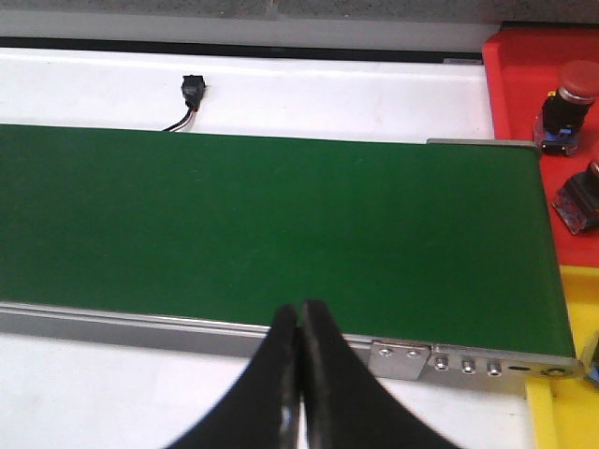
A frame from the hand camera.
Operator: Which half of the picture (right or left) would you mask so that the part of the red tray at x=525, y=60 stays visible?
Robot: Left.
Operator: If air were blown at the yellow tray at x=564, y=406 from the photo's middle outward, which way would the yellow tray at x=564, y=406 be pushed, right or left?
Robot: Right.
